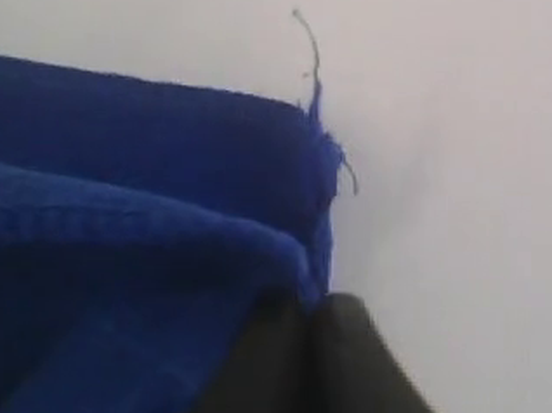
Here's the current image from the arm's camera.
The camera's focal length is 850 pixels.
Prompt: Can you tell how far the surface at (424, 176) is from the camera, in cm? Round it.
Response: 22cm.

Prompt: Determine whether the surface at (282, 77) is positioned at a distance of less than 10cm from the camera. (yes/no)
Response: No.

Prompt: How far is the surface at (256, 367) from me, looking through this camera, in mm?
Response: 95mm.

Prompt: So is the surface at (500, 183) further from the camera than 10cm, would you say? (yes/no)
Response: Yes.

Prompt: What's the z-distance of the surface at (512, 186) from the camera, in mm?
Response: 218mm.

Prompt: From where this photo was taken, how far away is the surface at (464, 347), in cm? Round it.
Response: 21cm.

